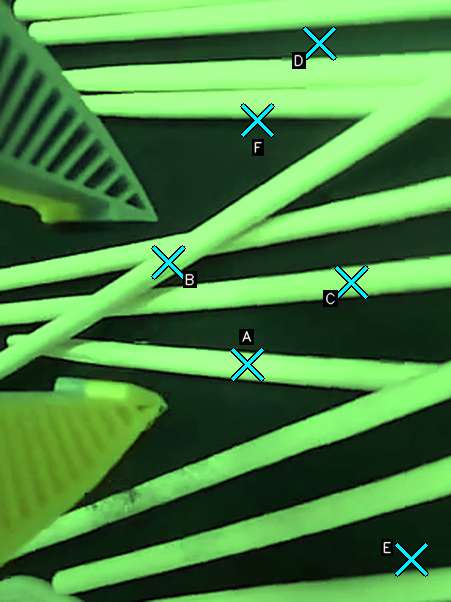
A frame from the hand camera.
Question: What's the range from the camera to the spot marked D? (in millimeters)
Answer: The camera depth at the spot marked D is 134 mm.

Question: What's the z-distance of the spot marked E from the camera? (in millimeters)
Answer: The estimated depth of the spot marked E from the camera is 130 mm.

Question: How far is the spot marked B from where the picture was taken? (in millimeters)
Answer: In this image, the depth of the spot marked B is roughly 148 mm.

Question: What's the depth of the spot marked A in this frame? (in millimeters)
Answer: In camera coordinates, the spot marked A has a depth of 142 mm.

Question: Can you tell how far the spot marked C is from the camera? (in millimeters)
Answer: From the viewpoint of this photo, the spot marked C is 127 mm away.

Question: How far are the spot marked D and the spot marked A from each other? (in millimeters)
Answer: The direct distance between the spot marked D and the spot marked A works out to 65 mm.

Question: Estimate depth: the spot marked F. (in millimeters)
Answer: Measured from the camera, the spot marked F is 144 mm away.

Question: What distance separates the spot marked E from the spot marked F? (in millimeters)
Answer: The distance separating the spot marked E and the spot marked F is roughly 90 mm.

